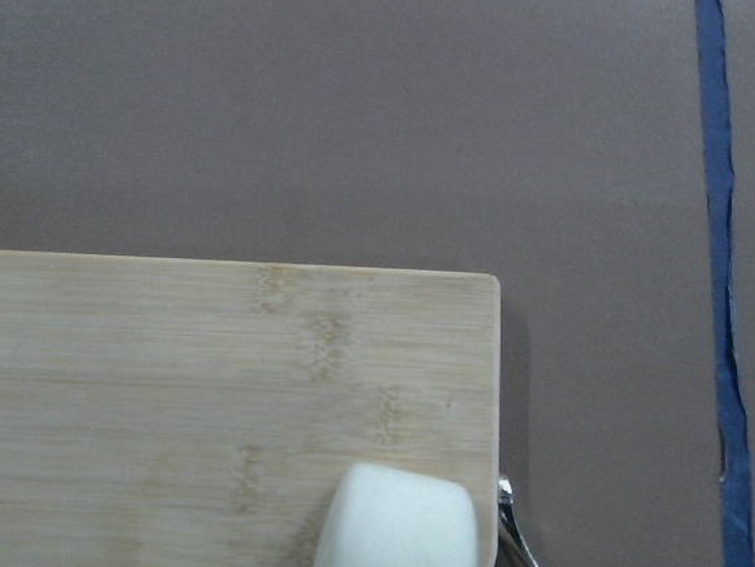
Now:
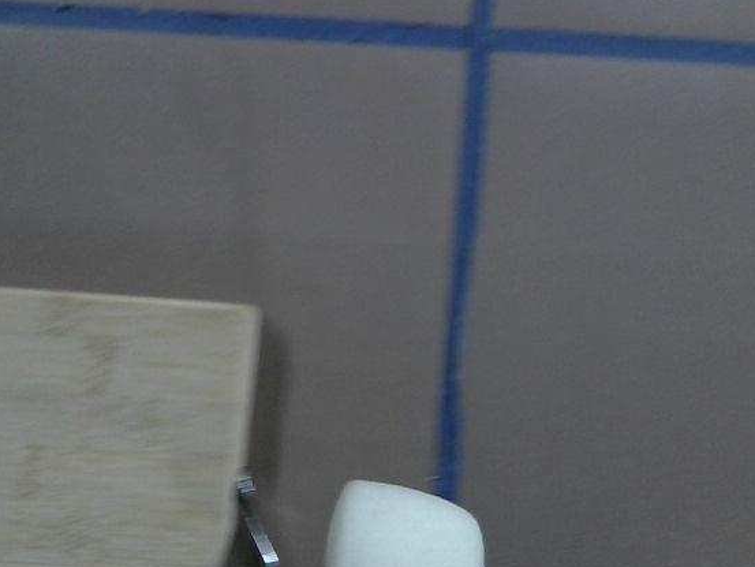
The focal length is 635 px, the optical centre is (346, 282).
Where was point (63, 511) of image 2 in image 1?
[289, 528]
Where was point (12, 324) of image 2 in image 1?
[219, 303]
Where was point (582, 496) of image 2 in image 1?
out of view
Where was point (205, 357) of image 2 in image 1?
[450, 333]
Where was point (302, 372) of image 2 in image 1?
[549, 354]
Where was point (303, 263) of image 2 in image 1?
[538, 228]
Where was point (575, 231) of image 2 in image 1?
out of view
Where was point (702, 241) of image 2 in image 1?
out of view
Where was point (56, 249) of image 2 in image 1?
[251, 223]
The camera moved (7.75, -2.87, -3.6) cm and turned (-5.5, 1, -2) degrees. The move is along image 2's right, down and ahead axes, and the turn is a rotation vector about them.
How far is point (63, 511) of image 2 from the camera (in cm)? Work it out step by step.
Match in image 1: (289, 528)
Lens distortion: small
With the camera's turn undone = (289, 528) rotated by (5.5, -1, 2) degrees = (273, 458)
Shift in x = 273 − 63 = 210 px
Pixels from centre = 273 − 346 = -73 px
Depth = (focal length × move right − pixels from centre × move ahead) / shift = (635 × 7.75 − (-73) × (-3.6)) / 210 = (4921.25 − 262.8) / 210 = 4658.45 / 210 = 22.2 cm
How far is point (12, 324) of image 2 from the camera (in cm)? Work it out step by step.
Match in image 1: (219, 303)
Lens distortion: small
With the camera's turn undone = (219, 303) rotated by (5.5, -1, 2) degrees = (208, 237)
Shift in x = 208 − 12 = 196 px
Pixels from centre = 208 − 346 = -138 px
Depth = (focal length × move right − pixels from centre × move ahead) / shift = (635 × 7.75 − (-138) × (-3.6)) / 196 = (4921.25 − 496.8) / 196 = 4424.45 / 196 = 22.6 cm
